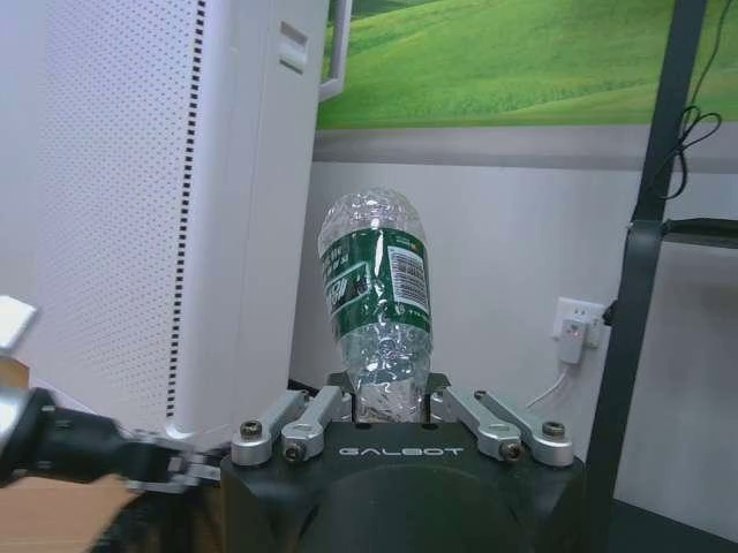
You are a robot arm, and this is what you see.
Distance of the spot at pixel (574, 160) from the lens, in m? Relative to the camera, the spot at pixel (574, 160) sits at a depth of 0.889 meters.
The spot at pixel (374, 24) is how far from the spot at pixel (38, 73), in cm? Between the spot at pixel (38, 73) and the spot at pixel (374, 24), the distance is 79.3 centimeters.
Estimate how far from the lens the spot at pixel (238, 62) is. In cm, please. The depth of the spot at pixel (238, 62) is 73.5 centimeters.
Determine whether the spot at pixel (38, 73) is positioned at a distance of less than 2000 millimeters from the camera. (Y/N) Y
